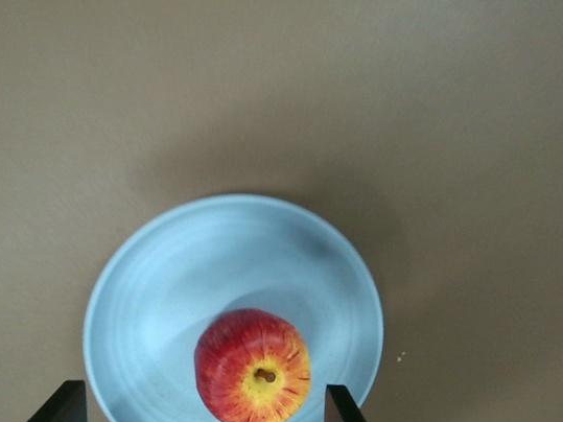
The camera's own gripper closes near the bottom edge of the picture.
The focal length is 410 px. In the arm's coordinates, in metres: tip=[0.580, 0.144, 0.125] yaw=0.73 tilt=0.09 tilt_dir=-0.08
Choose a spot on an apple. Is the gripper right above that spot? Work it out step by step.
Apple: at (251, 354)
Spot straight below the gripper: (206, 338)
Gap right in the image ~ 0.026 m
Gap up in the image ~ -0.006 m
Image right, in the arm's axes = (cos(yaw), sin(yaw)) = (cos(0.73), sin(0.73)) = (0.745, 0.667)
Image up, in the arm's axes = (-sin(yaw), cos(yaw)) = (-0.667, 0.745)
Move = gap right * image right + gap up * image up = 0.026 * (0.745, 0.667) + (-0.006) * (-0.667, 0.745) = (0.023, 0.013) m
Goal = tip + move = (0.580, 0.144) + (0.023, 0.013) = (0.603, 0.157) m
Length of the move = sqrt(0.023**2 + 0.013**2) = 0.026 m
Lined up (within 0.02 m)? 0.026 >= 0.02, so no
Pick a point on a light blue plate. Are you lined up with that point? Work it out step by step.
Light blue plate: at (223, 253)
Spot straight below the gripper: (206, 338)
Gap right in the image ~ 0.012 m
Gap up in the image ~ 0.045 m
Image right, in the arm's axes = (cos(yaw), sin(yaw)) = (cos(0.73), sin(0.73)) = (0.745, 0.667)
Image up, in the arm's axes = (-sin(yaw), cos(yaw)) = (-0.667, 0.745)
Move = gap right * image right + gap up * image up = 0.012 * (0.745, 0.667) + 0.045 * (-0.667, 0.745) = (-0.021, 0.042) m
Goal = tip + move = (0.580, 0.144) + (-0.021, 0.042) = (0.559, 0.186) m
Length of the move = sqrt((-0.021)**2 + 0.042**2) = 0.047 m
Lined up (within 0.02 m)? 0.047 >= 0.02, so no
